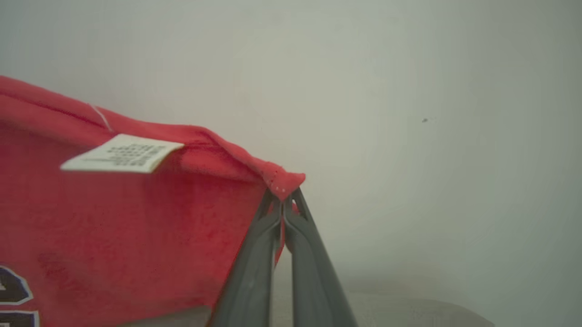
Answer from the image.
Input: Give the depth of point <215, 69> relative to the camera. I need it in cm. Number only.
Output: 27.8
Input: So how far is point <263, 135> from point <215, 69>? I need it in cm. Number only.
Output: 10.0
Input: distance from camera to point <263, 135>? I need it in cm. Number only.
Output: 31.0
Input: Estimate the distance that separates point <192, 118> and point <346, 94>. I need it in cm. Number only.
Output: 20.8
Input: How far away does point <326, 135> sit from the point where this was shot? I need it in cm. Number only.
Output: 31.3
Input: What's the distance to point <346, 94> from the camera position? I need it in cm. Number only.
Output: 29.3
